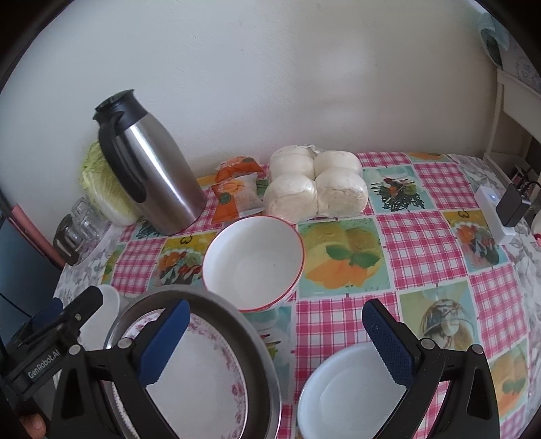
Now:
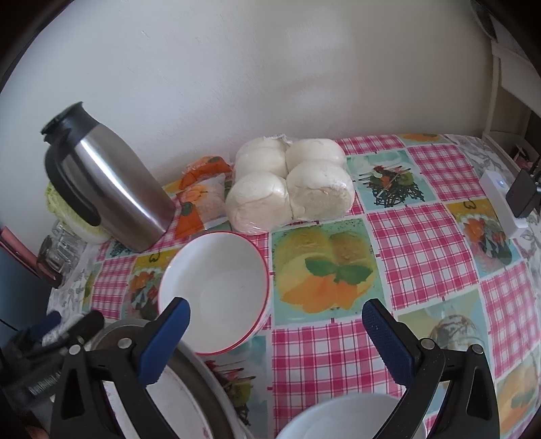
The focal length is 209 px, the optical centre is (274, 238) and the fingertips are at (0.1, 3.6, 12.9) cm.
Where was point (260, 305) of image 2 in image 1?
[293, 277]
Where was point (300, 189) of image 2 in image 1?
[327, 189]
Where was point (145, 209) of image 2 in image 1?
[181, 197]
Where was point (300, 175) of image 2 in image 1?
[328, 178]
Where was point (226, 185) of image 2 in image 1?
[258, 183]
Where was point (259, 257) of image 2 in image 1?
[298, 238]
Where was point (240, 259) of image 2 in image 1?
[278, 241]
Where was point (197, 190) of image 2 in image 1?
[235, 183]
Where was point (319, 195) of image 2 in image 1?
[341, 195]
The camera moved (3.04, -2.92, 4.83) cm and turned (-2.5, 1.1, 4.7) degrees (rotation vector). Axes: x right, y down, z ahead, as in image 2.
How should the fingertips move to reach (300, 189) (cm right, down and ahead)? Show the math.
In image 1: (327, 189)
Lens distortion: too large to triangulate
Estimated depth ≈ 20.2 cm
Right of the camera = (x - centre x) × depth / focal length = (300 - 274) × 20.2 / 209 = 2.5 cm
Down from the camera = (y - centre y) × depth / focal length = (189 - 238) × 20.2 / 209 = -4.7 cm
Offset = (right, down, depth) - fingertips = (2.5, -4.7, 20.2) - (0.1, 3.6, 12.9) = (2.4, -8.3, 7.3) cm
Between the fingers? no
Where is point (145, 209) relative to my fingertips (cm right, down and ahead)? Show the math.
In image 1: (181, 197)
Lens distortion: too large to triangulate
Estimated depth ≈ 27.8 cm
Right of the camera ≈ -20.0 cm
Down from the camera ≈ -4.4 cm
Offset = (right, down, depth) - fingertips = (-20.0, -4.4, 27.8) - (0.1, 3.6, 12.9) = (-20.1, -8.0, 14.9) cm
Between the fingers? no
